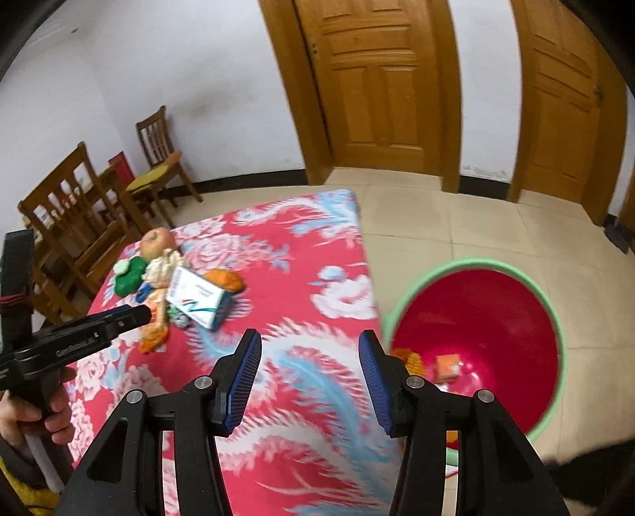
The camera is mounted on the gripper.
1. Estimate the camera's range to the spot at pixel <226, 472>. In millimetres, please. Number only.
153
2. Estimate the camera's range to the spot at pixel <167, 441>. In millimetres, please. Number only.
177
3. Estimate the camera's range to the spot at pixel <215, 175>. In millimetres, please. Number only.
1810
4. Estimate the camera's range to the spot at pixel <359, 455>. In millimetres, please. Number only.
149
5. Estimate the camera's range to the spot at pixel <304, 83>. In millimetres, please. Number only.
1173
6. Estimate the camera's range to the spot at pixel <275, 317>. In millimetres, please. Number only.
262
